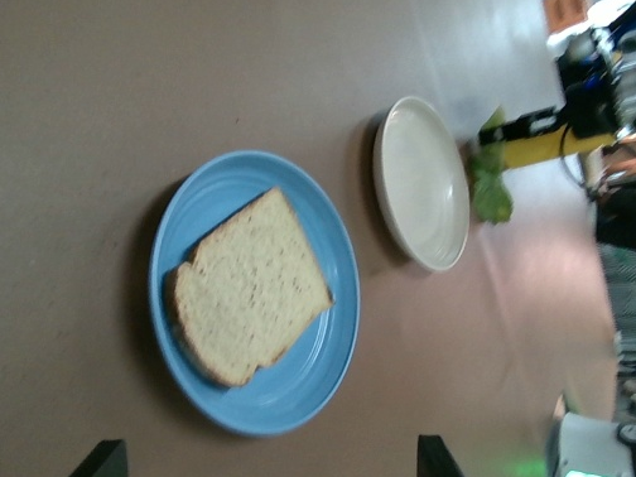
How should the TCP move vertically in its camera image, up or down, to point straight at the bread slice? up
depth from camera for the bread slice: 33.2 centimetres
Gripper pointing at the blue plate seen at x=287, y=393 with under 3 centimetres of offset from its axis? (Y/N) N
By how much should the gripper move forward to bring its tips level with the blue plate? 19.1 centimetres
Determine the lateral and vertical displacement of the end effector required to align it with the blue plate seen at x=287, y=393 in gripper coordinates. 0.5 centimetres to the left, then 5.0 centimetres down
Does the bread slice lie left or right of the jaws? left
